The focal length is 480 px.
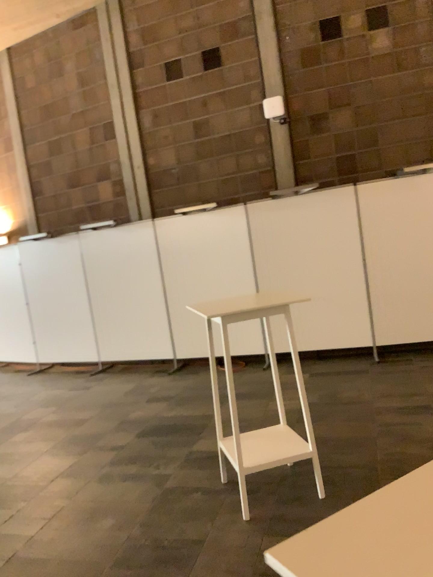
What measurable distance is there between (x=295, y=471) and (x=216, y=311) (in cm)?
118

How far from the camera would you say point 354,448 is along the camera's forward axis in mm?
3326

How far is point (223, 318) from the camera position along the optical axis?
2861 mm

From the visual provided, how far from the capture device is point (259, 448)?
2889 mm

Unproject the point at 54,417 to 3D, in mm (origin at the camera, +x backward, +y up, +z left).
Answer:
(-4844, -1348, 1612)

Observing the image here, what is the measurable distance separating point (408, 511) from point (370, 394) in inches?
153

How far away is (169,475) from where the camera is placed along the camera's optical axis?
10.8 feet

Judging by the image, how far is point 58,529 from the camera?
285cm

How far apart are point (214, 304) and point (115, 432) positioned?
1.92 metres

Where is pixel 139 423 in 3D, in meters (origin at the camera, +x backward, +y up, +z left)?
(-4.34, -1.27, 0.68)

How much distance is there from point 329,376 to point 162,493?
2.32 m

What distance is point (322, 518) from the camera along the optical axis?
8.40 feet

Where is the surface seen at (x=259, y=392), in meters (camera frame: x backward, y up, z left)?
(-4.57, -1.04, -0.41)

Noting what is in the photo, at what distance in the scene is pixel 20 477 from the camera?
3602 millimetres

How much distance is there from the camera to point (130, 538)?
104 inches

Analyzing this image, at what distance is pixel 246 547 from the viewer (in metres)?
2.44
